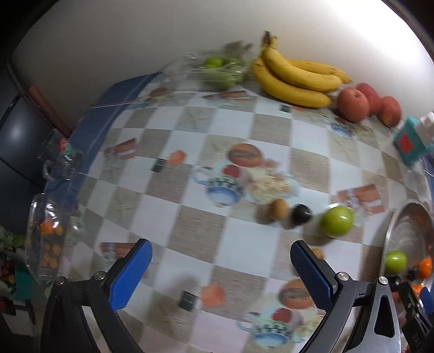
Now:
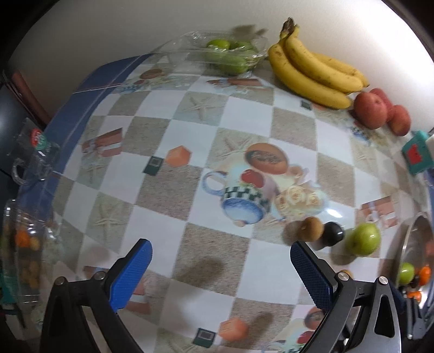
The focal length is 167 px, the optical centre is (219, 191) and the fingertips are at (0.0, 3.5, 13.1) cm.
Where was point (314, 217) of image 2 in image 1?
[280, 199]
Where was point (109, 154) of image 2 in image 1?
[126, 158]
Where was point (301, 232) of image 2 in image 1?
[268, 211]
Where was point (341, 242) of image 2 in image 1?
[311, 223]
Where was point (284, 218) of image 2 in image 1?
[256, 201]
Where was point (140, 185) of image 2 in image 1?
[148, 180]
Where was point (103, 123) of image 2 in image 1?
[120, 134]
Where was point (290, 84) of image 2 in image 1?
[270, 91]
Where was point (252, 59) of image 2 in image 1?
[236, 74]
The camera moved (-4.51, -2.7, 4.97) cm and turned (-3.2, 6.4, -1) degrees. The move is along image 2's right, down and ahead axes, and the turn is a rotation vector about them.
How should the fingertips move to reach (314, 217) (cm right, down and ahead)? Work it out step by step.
In image 1: (280, 199)
Lens distortion: too large to triangulate
Depth by eye ≈ 14.6 cm
Right of the camera ≈ 9.5 cm
Down from the camera ≈ 2.6 cm
Offset = (right, down, depth) - fingertips = (9.5, 2.6, 14.6) - (0.0, 3.5, 13.1) = (9.5, -0.9, 1.5) cm
Between the fingers? no
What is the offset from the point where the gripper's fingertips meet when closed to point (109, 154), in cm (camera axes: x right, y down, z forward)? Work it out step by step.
In image 1: (126, 158)
Lens distortion: large, but it has little effect on this depth
With the camera's turn undone = (126, 158) rotated by (3.2, -6.4, 1) degrees = (99, 143)
Shift in y = 143 - 154 = -11 px
Pixels from centre = 143 - 191 = -48 px
Depth = (focal length × move down - pixels from centre × move ahead) / shift = (167 × (-2.7) - (-48) × 4.97) / (-11) = (-450.9 - (-238.56)) / (-11) = -212.34 / (-11) = 19.3 cm
Right of the camera ≈ -15.4 cm
Down from the camera ≈ -5.1 cm
Offset = (right, down, depth) - fingertips = (-15.4, -5.1, 19.3) - (0.0, 3.5, 13.1) = (-15.4, -8.6, 6.2) cm
Between the fingers? no
